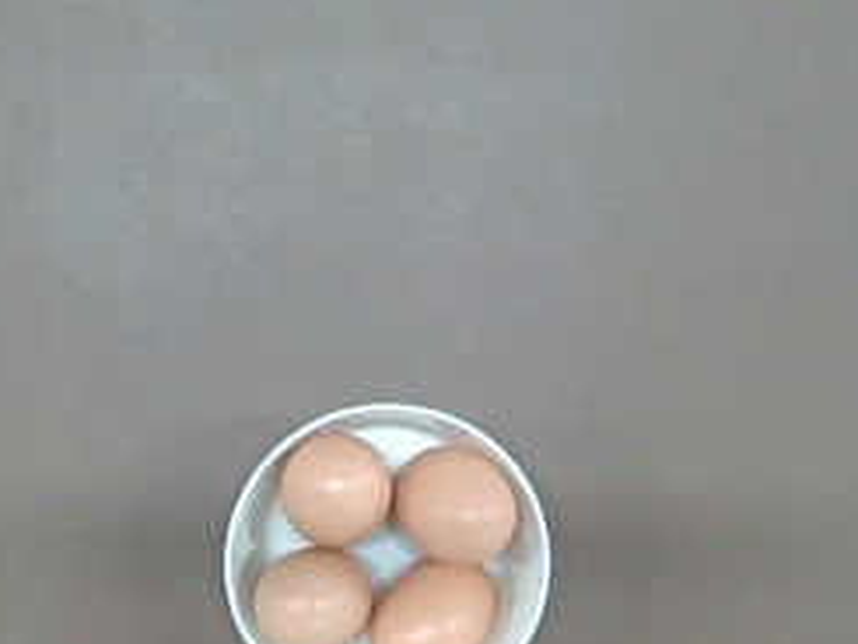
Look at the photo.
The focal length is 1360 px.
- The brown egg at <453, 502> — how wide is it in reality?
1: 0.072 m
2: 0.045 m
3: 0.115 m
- 2
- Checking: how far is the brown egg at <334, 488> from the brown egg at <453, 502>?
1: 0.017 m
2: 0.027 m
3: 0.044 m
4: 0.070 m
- 3
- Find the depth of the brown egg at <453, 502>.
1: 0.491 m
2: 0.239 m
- 1
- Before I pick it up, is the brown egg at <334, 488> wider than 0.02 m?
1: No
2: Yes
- 2
